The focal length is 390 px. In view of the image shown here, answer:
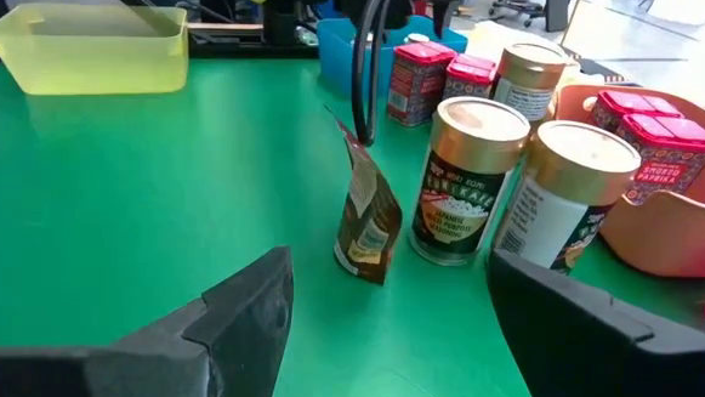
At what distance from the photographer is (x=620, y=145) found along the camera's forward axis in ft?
0.746

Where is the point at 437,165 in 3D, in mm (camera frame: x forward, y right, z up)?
(250, 54, 21)

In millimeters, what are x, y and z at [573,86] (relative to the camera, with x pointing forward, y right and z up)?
(394, 225, 114)

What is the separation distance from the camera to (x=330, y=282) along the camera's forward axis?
0.276 metres

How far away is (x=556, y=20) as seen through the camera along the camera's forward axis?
3.518 meters

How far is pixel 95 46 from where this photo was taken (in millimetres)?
423

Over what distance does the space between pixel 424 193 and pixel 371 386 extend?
4.95 inches

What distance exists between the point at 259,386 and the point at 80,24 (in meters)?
0.608

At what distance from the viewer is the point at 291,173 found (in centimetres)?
37.4

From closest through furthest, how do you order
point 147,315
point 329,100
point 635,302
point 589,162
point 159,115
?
1. point 589,162
2. point 147,315
3. point 635,302
4. point 159,115
5. point 329,100

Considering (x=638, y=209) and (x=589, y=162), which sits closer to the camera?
(x=589, y=162)

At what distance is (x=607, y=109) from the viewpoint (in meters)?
0.359

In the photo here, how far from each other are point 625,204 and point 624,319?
0.935ft

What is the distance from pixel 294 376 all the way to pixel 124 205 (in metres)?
0.204

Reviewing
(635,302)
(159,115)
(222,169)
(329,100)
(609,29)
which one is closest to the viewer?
(635,302)

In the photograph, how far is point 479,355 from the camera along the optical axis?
240 millimetres

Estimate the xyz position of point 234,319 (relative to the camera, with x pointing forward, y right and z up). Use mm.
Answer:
(65, -20, -20)

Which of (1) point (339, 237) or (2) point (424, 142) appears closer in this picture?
(1) point (339, 237)

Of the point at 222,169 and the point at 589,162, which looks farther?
the point at 222,169

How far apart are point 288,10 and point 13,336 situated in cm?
50.7

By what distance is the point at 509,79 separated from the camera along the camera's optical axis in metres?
0.364

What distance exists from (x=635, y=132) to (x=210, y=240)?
356mm

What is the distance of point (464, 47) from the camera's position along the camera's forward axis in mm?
535
